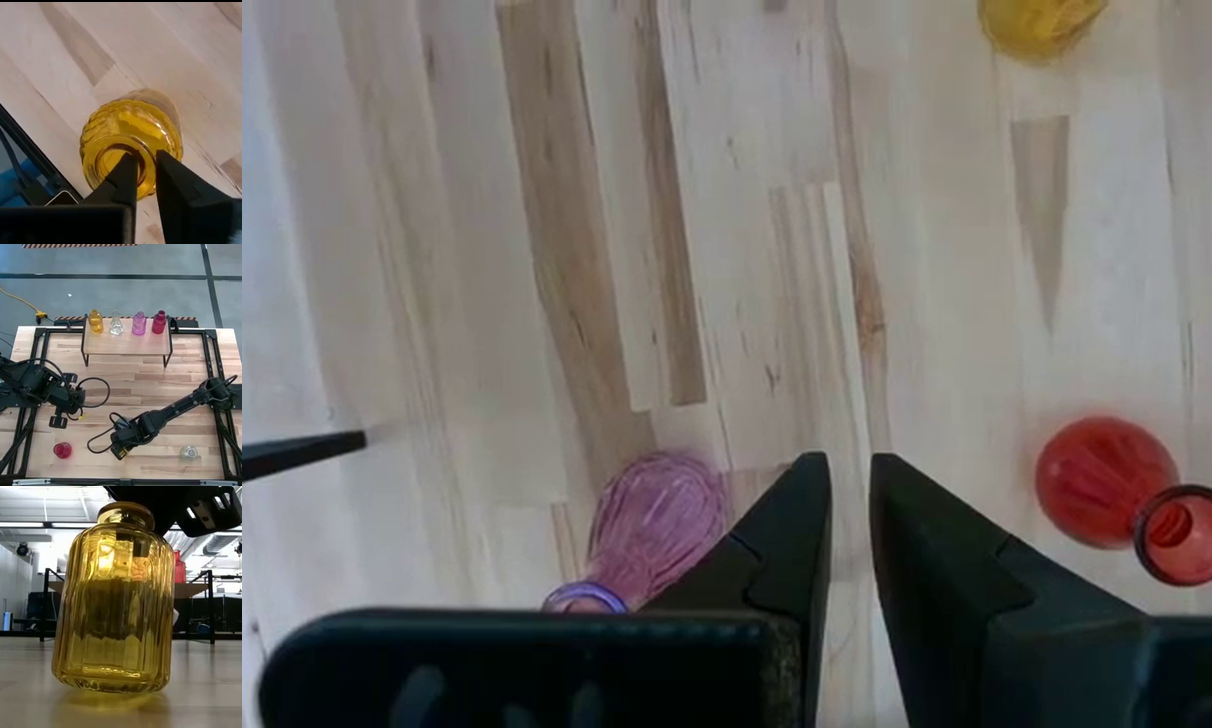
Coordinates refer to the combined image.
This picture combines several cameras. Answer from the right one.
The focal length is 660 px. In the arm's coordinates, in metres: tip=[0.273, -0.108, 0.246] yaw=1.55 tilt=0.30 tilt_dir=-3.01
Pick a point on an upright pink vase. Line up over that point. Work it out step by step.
Upright pink vase: pixel (657, 520)
Going straight down, the gripper lands at: (839, 381)
Gap right in the picture ≈ -0.102 m
Gap up in the picture ≈ -0.078 m
Picture right, in the arm's axes = (cos(yaw), sin(yaw)) = (cos(1.55), sin(1.55)) = (0.021, 1.000)
Picture up, in the arm's axes = (-sin(yaw), cos(yaw)) = (-1.000, 0.021)
Move = gap right · picture right + gap up · picture up = -0.102 · (0.021, 1.000) + (-0.078) · (-1.000, 0.021) = (0.076, -0.104) m
Goal = tip + move = (0.273, -0.108) + (0.076, -0.104) = (0.349, -0.212) m
Distance to move = √(0.076² + (-0.104)²) = 0.129 m
Lined up already (within 0.02 m)? 0.129 ≥ 0.02, so no
